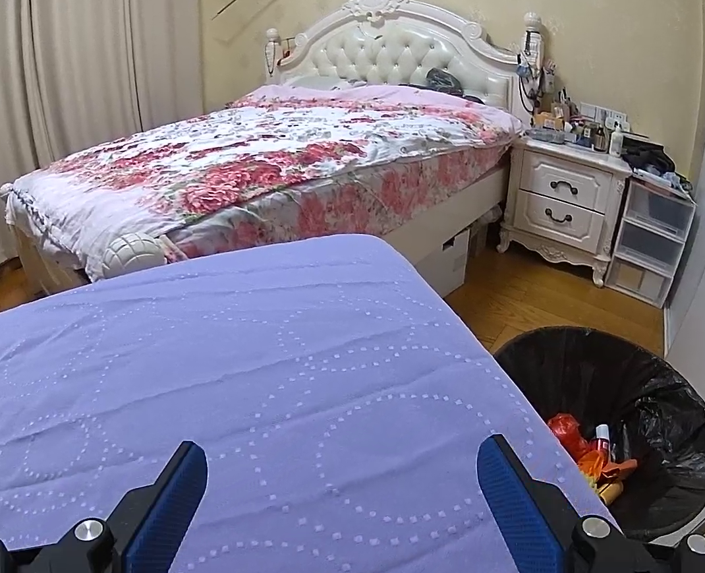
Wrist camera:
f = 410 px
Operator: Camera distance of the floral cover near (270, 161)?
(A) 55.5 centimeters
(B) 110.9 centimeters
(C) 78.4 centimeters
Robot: C
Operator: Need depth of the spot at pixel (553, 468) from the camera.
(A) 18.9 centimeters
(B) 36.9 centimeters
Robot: A
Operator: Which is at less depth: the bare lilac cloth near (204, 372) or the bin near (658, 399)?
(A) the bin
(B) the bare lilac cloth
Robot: B
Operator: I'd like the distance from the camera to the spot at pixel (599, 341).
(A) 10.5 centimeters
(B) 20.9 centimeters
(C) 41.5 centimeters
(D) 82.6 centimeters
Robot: C
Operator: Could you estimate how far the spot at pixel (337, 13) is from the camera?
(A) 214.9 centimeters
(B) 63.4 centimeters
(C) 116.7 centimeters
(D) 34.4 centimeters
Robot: A
